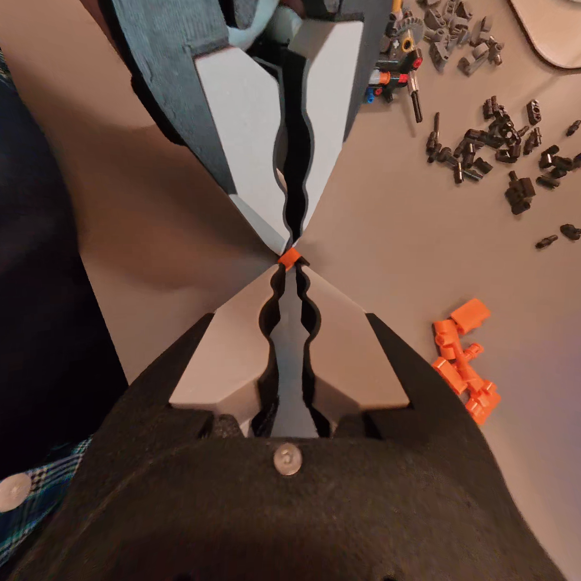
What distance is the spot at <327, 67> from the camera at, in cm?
around 8.6 cm

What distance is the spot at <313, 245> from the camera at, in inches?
around 6.5 in

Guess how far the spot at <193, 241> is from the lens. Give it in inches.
around 6.1 in

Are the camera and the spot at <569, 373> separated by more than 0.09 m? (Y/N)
Y

